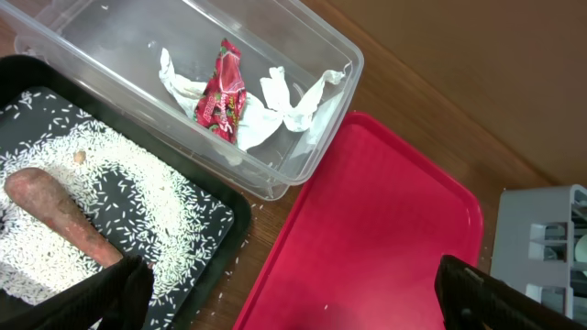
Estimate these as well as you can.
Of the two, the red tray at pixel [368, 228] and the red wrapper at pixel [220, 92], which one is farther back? The red tray.
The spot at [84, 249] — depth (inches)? 10.6 inches.
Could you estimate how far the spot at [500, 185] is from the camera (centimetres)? 53.5 centimetres.
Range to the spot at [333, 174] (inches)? 15.9 inches.
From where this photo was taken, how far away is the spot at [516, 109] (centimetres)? 49.9 centimetres.
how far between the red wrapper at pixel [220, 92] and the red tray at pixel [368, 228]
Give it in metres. 0.260 metres.
